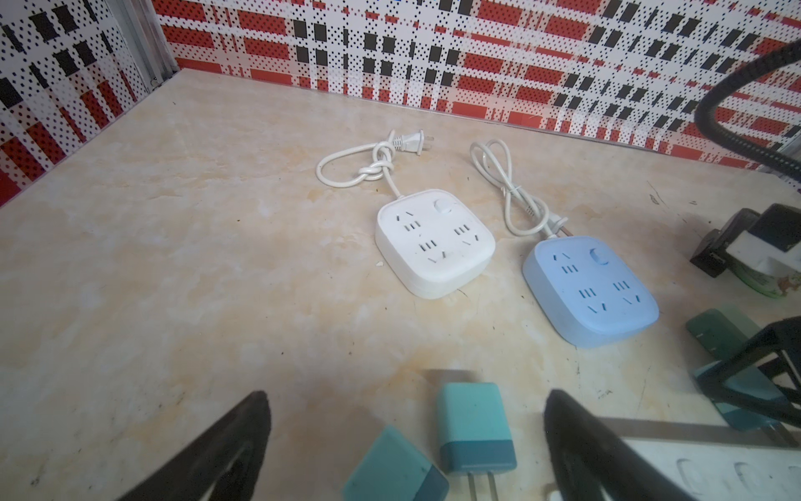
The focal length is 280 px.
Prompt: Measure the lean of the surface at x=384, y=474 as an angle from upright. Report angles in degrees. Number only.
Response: 86

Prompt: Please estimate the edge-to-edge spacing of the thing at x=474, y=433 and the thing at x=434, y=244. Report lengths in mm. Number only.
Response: 72

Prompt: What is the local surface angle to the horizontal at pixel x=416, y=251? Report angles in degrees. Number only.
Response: 0

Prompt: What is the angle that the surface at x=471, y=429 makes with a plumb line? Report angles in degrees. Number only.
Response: 85

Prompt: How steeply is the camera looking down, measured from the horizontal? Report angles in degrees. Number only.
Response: 49

